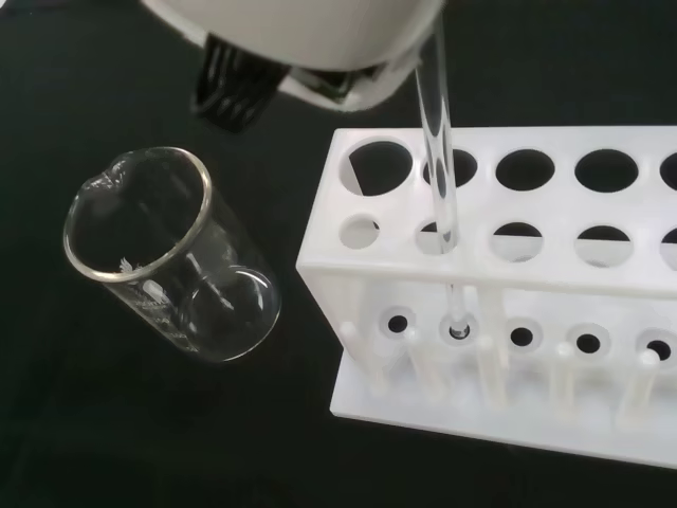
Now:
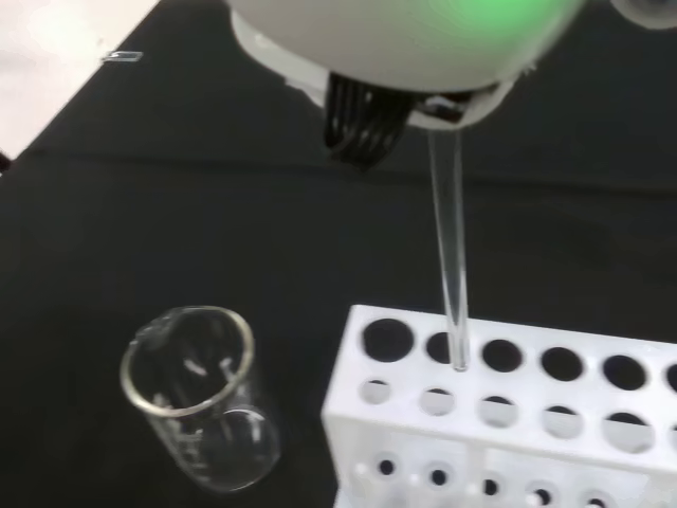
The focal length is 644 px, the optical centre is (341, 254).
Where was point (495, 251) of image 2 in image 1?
[532, 53]
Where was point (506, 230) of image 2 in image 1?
[546, 25]
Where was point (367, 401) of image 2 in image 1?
[350, 246]
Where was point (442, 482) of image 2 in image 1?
[462, 334]
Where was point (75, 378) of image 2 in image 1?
[57, 251]
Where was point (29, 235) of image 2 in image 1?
[2, 102]
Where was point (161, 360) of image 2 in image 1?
[114, 220]
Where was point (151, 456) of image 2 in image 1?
[141, 328]
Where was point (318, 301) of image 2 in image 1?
[318, 140]
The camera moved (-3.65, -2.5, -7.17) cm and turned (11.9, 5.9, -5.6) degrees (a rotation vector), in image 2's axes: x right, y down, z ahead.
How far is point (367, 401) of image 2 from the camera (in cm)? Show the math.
Same point in image 1: (350, 246)
Lens distortion: small
Without the rotation = (350, 246) rotated by (-11.9, -5.9, 5.6) degrees = (277, 379)
Parallax in x = 277 - 367 = -90 px
Pixels from centre = 277 - 341 = -64 px
Depth = (focal length * move right - pixels from centre * move ahead) / parallax = (644 * (-3.65) - (-64) * (-7.17)) / (-90) = (-2350.6 - 458.88) / (-90) = -2809.48 / (-90) = 31.2 cm
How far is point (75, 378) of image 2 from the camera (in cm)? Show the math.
Same point in image 1: (57, 251)
Lens distortion: small
Without the rotation = (57, 251) rotated by (-11.9, -5.9, 5.6) degrees = (-37, 357)
Parallax in x = -37 - 75 = -112 px
Pixels from centre = -37 - 341 = -378 px
Depth = (focal length * move right - pixels from centre * move ahead) / parallax = (644 * (-3.65) - (-378) * (-7.17)) / (-112) = (-2350.6 - 2710.26) / (-112) = -5060.86 / (-112) = 45.2 cm
